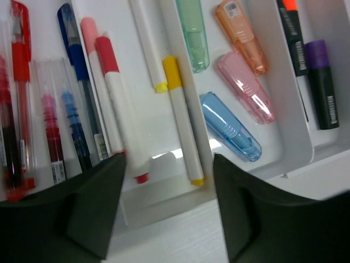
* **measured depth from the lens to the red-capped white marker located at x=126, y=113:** 182 mm
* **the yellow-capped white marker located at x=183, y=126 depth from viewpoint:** 199 mm
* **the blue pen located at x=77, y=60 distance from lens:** 176 mm
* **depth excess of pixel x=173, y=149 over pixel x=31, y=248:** 139 mm
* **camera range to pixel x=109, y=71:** 176 mm
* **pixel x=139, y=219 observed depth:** 176 mm
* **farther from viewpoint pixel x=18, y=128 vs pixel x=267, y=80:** pixel x=267, y=80
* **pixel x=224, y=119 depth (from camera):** 204 mm
